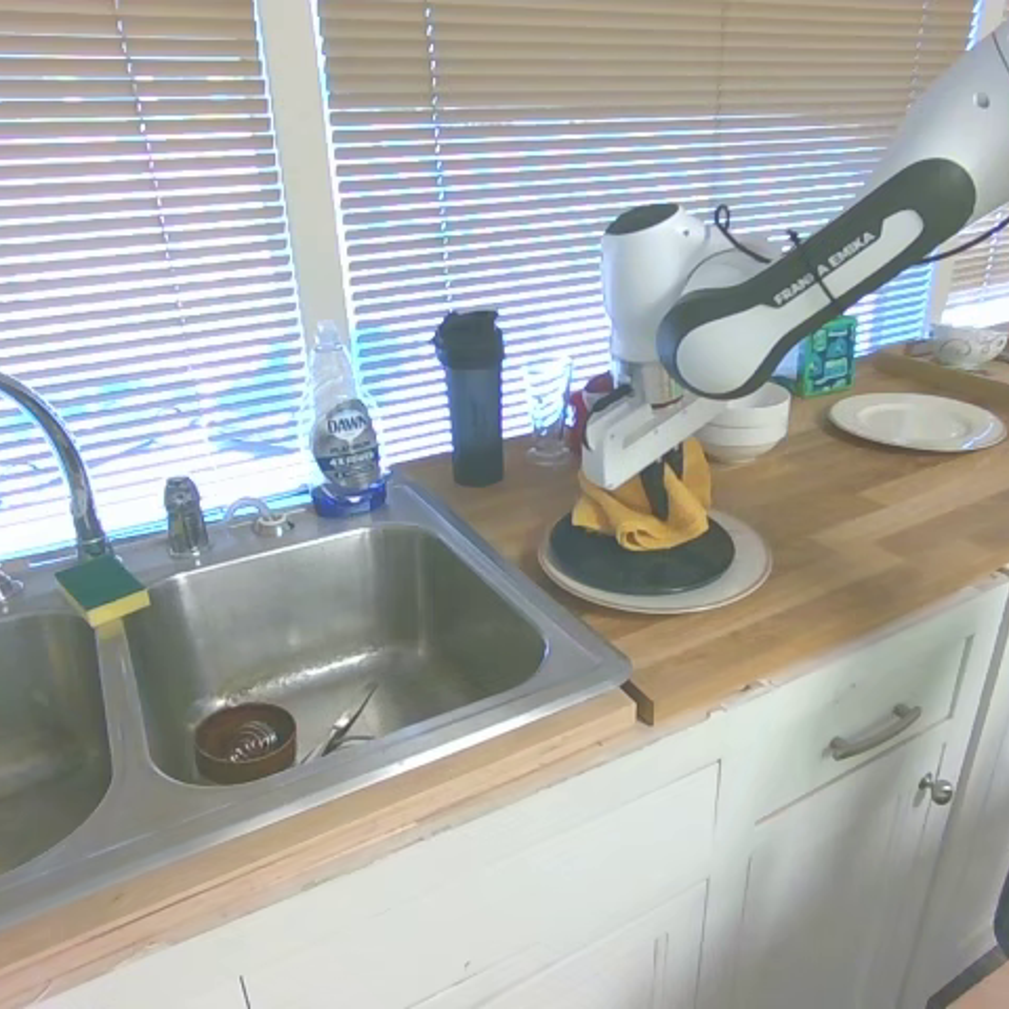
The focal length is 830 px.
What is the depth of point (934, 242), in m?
0.59
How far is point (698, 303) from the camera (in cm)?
67.0
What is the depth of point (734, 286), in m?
0.67
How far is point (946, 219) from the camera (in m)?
0.58
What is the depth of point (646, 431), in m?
0.86
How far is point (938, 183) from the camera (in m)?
0.57
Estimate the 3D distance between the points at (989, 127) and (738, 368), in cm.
23.1
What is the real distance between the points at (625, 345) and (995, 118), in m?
0.34
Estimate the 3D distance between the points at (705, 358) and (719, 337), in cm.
2.1
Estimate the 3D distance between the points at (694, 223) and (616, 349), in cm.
13.7
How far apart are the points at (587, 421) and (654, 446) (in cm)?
9.8
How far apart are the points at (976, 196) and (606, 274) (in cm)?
30.4
